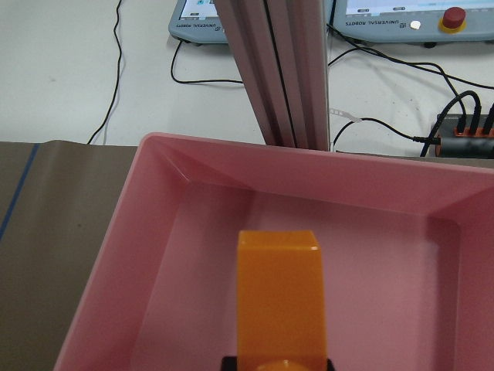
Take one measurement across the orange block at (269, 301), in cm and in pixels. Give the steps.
Physical size ≈ 2.9 cm
Endpoints: (237, 301), (323, 301)
Size in pixels = 323 − 237 = 86 px
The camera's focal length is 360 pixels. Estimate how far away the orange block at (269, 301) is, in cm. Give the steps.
Depth = focal length × physical size ÷ size in pixels = 360 × 2.9 ÷ 86 = 12.1 cm
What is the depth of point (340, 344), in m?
0.334
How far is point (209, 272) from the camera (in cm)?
38.8
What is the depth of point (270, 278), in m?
0.119
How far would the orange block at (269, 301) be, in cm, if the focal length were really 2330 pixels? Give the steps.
Depth = focal length × physical size ÷ size in pixels = 2330 × 2.9 ÷ 86 = 78.6 cm
